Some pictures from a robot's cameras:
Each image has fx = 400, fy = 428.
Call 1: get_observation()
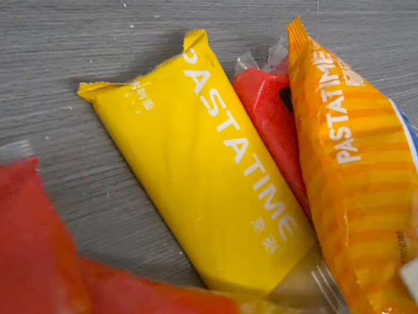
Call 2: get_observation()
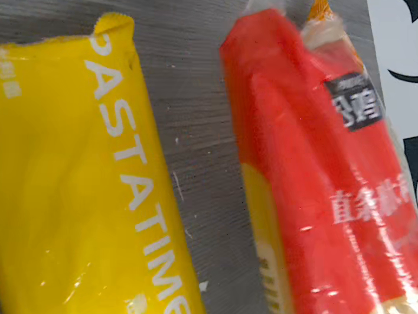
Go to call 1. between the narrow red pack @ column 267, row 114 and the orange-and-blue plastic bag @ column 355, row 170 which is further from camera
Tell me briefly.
Probably the narrow red pack.
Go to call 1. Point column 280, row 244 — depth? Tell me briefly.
9.3 inches, roughly.
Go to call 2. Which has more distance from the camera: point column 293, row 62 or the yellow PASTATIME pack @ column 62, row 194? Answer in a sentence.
My answer is the yellow PASTATIME pack @ column 62, row 194.
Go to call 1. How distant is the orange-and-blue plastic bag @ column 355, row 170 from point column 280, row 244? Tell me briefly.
Approximately 2.4 inches.
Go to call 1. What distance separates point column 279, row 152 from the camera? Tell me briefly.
Looks like 10.2 inches.
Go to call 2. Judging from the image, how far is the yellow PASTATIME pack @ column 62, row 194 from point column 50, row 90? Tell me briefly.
Looks like 1.5 inches.
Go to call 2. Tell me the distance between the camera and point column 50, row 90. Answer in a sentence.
It's roughly 6.3 inches from the lens.
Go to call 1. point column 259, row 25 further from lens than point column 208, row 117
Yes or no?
yes
